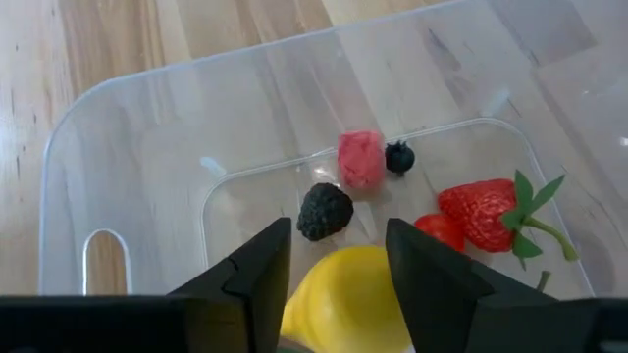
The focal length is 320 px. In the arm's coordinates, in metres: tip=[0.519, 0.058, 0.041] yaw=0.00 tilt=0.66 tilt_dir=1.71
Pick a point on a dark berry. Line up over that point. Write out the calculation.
Dark berry: at (324, 210)
Where the gripper would land: (348, 246)
Error right in the picture ≈ -0.009 m
Error up in the picture ≈ 0.014 m
Picture right, in the arm's axes = (cos(yaw), sin(yaw)) = (cos(0.00), sin(0.00)) = (1.000, 0.000)
Picture up, in the arm's axes = (-sin(yaw), cos(yaw)) = (0.000, 1.000)
Move = error right × picture right + error up × picture up = -0.009 × (1.000, 0.000) + 0.014 × (0.000, 1.000) = (-0.009, 0.014) m
Goal = tip + move = (0.519, 0.058) + (-0.009, 0.014) = (0.510, 0.072) m
Distance to move = √((-0.009)² + 0.014²) = 0.017 m
Already lined up (within 0.02 m)? 0.017 < 0.02, so yes
